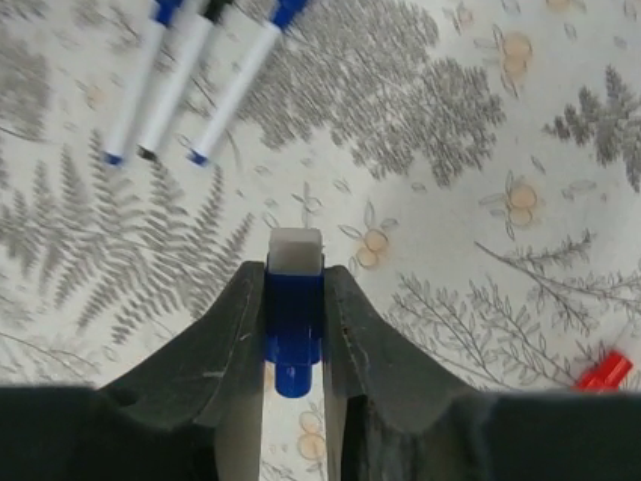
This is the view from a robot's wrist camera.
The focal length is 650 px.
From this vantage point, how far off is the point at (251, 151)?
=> approx. 29 centimetres
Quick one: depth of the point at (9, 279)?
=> approx. 34 centimetres
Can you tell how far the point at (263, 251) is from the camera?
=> approx. 29 centimetres
